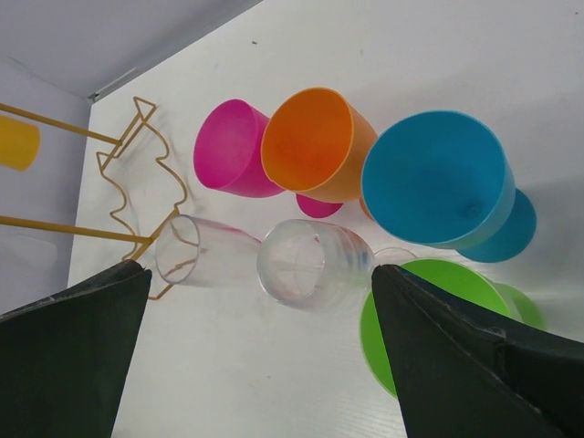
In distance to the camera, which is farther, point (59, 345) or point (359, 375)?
point (359, 375)

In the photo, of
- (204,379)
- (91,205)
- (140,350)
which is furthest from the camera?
(91,205)

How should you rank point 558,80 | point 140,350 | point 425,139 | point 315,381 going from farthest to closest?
point 140,350, point 315,381, point 558,80, point 425,139

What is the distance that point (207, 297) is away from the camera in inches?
22.09

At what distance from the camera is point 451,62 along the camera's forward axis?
41.8 cm

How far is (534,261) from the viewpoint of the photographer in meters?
0.343

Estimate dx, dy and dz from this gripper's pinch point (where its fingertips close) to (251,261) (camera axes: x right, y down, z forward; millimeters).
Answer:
(-22, 18, 179)

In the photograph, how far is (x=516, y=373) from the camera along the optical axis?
0.221 ft

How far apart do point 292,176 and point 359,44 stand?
0.827 feet

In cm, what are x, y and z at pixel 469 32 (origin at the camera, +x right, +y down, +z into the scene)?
(18.1, -19.1, 41.2)

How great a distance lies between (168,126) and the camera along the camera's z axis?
702 mm

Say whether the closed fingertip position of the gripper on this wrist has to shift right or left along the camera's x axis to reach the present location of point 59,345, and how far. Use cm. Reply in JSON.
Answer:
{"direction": "left", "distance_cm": 3.8}

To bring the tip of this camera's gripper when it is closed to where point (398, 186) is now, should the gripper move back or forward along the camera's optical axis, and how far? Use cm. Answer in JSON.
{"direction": "forward", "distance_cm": 13.8}

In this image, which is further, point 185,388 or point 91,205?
point 91,205

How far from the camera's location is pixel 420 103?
1.405 feet

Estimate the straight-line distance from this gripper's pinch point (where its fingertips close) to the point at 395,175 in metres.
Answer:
0.166

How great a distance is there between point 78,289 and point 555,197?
1.213 feet

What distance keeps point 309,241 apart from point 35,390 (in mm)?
208

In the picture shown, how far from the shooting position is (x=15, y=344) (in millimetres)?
67

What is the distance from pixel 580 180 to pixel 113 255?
0.717 meters

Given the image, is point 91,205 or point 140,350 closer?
point 140,350

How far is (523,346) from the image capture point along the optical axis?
0.069m

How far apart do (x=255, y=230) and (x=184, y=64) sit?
0.377 m

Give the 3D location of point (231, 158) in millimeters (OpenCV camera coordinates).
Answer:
(-63, -62, 399)

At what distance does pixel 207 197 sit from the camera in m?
0.602

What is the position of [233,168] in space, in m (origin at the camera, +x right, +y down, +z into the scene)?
(-0.061, -0.052, 0.398)

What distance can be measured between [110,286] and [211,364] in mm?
466
